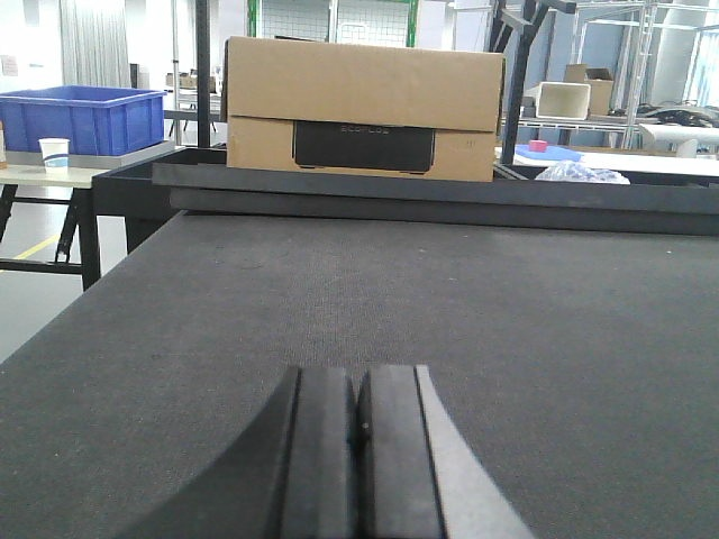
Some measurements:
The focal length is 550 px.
Next, the distance between the blue bin located at (x=103, y=120) and the cardboard box located at (x=320, y=107). A rough figure will do.
My estimate is 0.8 m.
